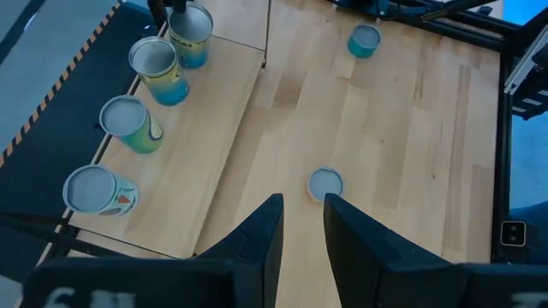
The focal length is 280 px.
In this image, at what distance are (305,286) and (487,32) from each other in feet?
2.319

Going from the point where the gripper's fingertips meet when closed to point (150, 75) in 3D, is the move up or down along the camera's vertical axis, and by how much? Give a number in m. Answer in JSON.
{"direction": "up", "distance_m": 0.138}

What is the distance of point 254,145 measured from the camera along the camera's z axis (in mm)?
532

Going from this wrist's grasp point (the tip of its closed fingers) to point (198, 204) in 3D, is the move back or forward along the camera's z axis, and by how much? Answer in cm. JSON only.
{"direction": "forward", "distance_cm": 34.2}

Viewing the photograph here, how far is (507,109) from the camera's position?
0.598 m

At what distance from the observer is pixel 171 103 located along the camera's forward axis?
1.596 ft

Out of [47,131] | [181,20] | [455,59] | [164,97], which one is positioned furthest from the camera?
[47,131]

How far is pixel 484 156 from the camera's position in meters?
0.565

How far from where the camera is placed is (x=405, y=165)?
545mm

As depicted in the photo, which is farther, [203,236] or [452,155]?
[452,155]

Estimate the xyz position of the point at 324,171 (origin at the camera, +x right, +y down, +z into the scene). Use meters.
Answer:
(0.086, 0.027, 0.502)

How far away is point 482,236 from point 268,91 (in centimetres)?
49.8

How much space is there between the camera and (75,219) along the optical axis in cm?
42.8

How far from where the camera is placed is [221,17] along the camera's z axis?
0.612 meters

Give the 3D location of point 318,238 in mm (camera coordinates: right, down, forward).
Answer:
(74, 145, 492)

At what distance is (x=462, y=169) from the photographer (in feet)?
1.813

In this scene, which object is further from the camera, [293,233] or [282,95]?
[282,95]

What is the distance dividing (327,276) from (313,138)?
10.00 inches

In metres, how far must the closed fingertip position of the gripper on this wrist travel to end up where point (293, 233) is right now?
0.400

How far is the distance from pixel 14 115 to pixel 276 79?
5.100 feet

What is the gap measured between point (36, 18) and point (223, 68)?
1.756 metres

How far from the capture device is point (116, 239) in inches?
16.73

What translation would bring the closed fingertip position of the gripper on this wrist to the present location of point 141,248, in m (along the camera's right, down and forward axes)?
(-0.220, 0.124, 0.318)

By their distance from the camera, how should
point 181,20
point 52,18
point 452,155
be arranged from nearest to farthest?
point 181,20, point 452,155, point 52,18

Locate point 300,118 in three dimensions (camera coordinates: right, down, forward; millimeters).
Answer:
(47, -77, 557)

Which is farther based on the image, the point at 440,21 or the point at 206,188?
the point at 440,21

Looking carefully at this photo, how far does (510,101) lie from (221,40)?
2.103 feet
